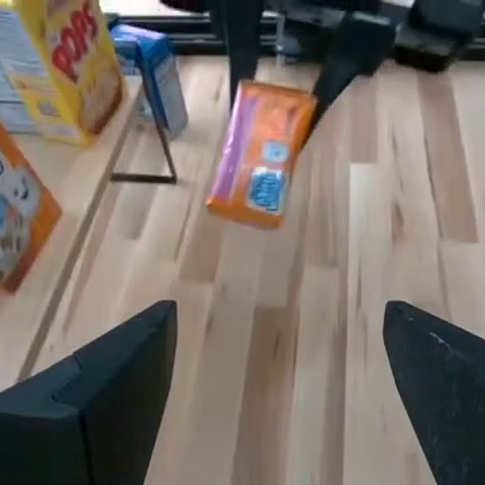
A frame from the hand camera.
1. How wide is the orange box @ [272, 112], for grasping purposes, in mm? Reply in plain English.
The breadth of the orange box @ [272, 112] is about 37 mm.
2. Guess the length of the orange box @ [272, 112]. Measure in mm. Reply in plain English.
The true length of the orange box @ [272, 112], not its pixel size, is 73 mm.
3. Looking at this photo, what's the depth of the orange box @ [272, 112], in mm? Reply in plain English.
The distance from the camera to the orange box @ [272, 112] is 225 mm.
